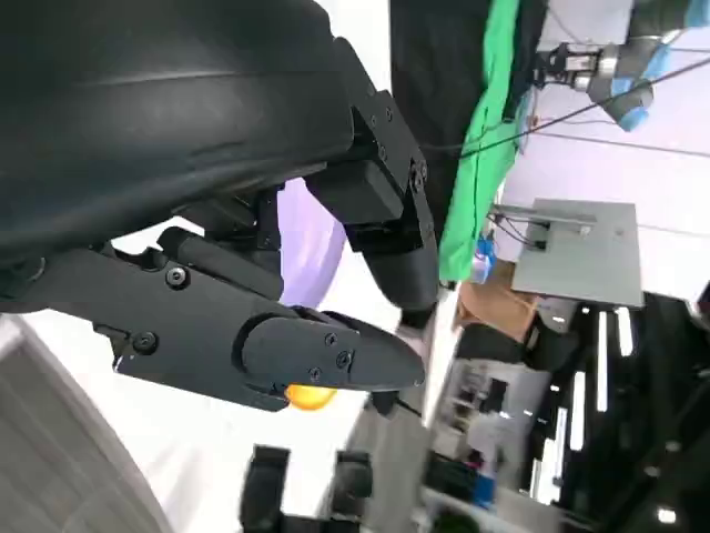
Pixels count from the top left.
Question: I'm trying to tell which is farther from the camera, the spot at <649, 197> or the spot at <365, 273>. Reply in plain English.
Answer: I think the spot at <649, 197>.

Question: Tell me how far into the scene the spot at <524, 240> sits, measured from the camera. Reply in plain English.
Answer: Roughly 1.48 m from the viewpoint.

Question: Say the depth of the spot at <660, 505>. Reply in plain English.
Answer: Its depth is about 3.85 m.

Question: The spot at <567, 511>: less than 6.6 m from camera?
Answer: Yep

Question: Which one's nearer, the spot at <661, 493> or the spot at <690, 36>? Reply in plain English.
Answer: Closer: the spot at <690, 36>

